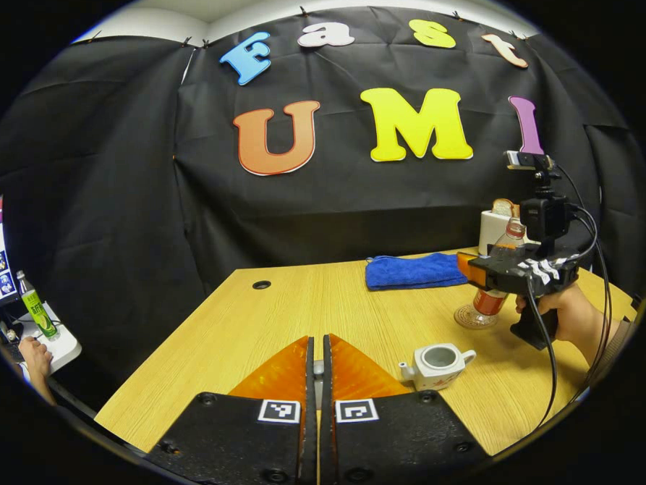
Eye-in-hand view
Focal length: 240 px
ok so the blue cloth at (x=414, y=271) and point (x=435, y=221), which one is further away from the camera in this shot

My answer is point (x=435, y=221).

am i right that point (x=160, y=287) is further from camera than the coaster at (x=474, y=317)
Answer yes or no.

yes

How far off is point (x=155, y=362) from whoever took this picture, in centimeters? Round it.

Estimated at 26 cm.

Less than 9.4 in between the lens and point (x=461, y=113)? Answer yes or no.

no

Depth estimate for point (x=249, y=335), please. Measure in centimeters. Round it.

Estimated at 37 cm.

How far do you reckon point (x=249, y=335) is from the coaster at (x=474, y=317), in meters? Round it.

Around 0.42 m.

